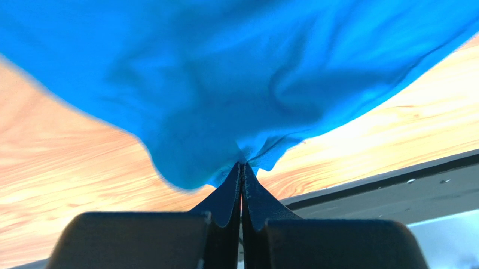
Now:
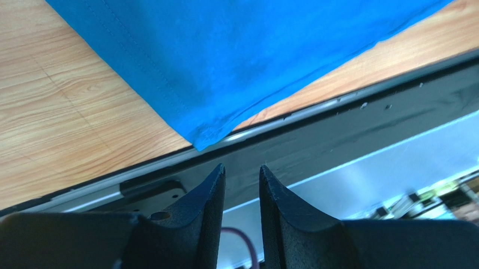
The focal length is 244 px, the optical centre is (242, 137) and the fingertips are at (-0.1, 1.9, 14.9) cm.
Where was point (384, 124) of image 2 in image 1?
[443, 195]
